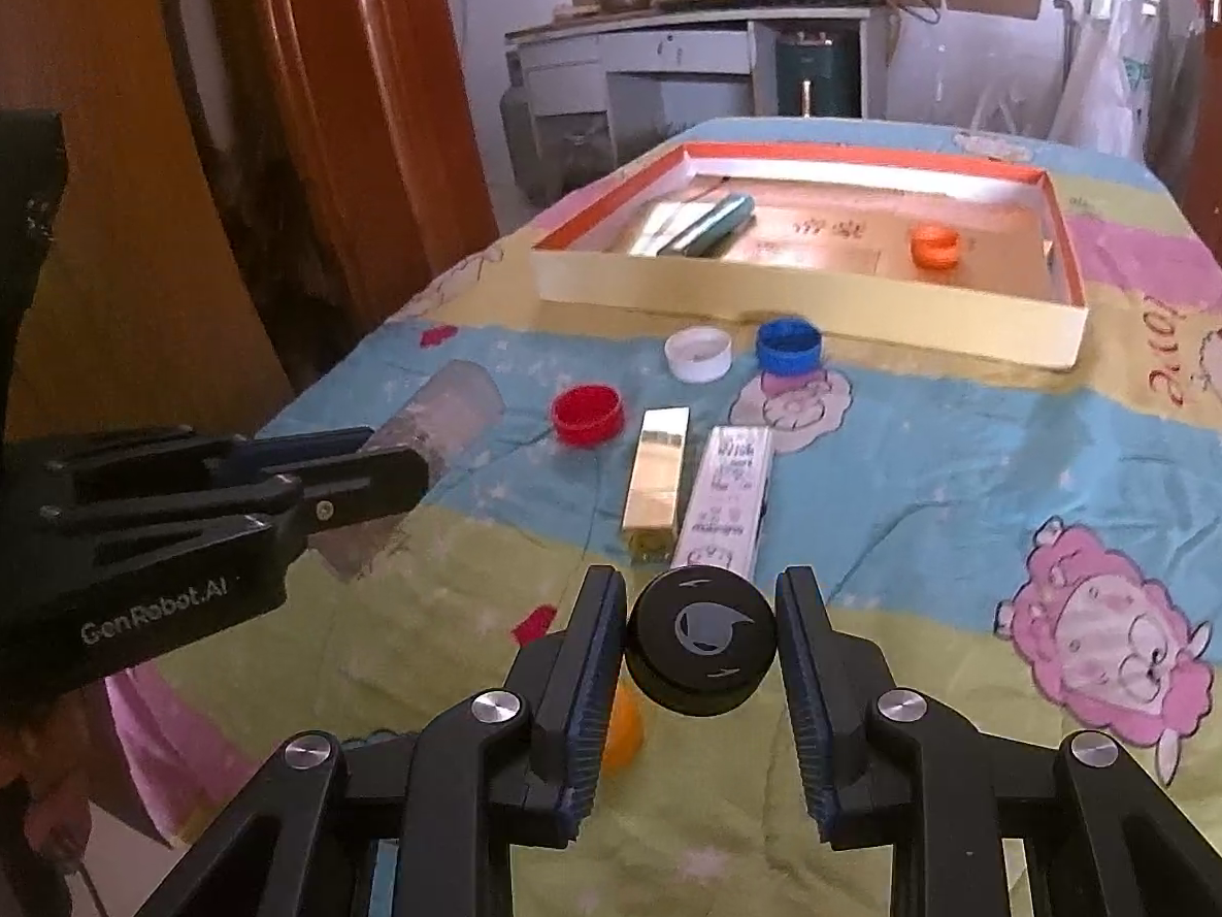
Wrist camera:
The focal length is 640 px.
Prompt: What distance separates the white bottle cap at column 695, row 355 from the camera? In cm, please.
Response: The depth is 29 cm.

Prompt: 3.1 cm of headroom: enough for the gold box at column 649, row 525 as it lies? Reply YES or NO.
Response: YES.

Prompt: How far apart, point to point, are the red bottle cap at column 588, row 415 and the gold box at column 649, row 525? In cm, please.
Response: The distance is about 8 cm.

